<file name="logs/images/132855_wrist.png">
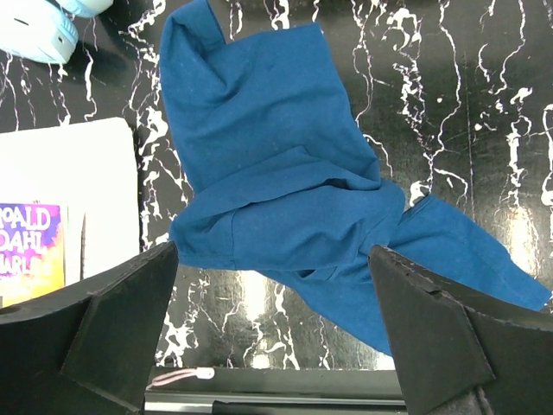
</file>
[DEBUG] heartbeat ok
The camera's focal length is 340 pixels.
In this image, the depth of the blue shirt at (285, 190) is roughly 319 mm.
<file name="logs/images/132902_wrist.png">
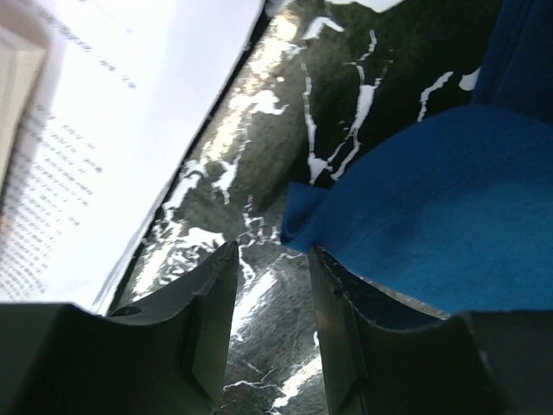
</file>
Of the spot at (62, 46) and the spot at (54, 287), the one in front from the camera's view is the spot at (62, 46).
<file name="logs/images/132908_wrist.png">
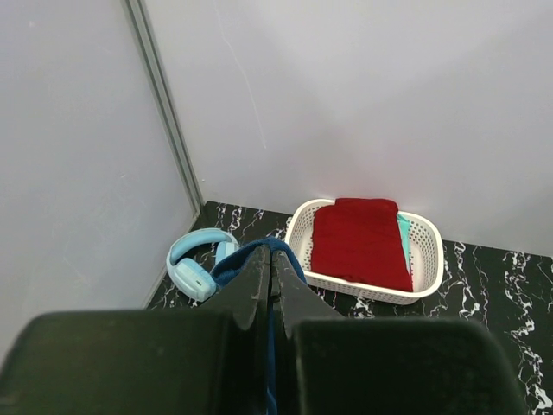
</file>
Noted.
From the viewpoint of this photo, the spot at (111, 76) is 623 mm away.
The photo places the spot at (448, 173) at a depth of 741 mm.
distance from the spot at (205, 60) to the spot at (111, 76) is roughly 185 mm
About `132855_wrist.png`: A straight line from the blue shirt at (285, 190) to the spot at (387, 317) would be 202 mm long.
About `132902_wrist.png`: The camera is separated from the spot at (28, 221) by 194 mm.
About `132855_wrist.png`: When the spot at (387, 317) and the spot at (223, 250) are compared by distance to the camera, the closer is the spot at (387, 317).
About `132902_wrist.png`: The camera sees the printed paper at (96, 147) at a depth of 159 mm.
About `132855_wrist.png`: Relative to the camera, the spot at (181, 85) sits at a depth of 368 mm.
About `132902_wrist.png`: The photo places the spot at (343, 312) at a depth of 78 mm.
